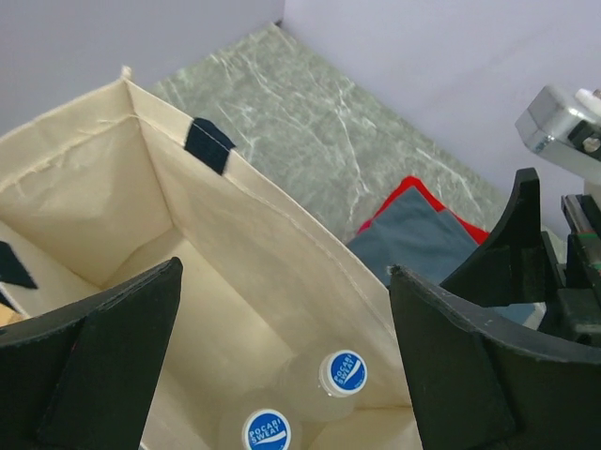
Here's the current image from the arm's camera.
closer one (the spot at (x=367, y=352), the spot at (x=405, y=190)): the spot at (x=367, y=352)
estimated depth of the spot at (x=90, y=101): 25.9 cm
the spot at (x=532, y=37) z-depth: 49.3 cm
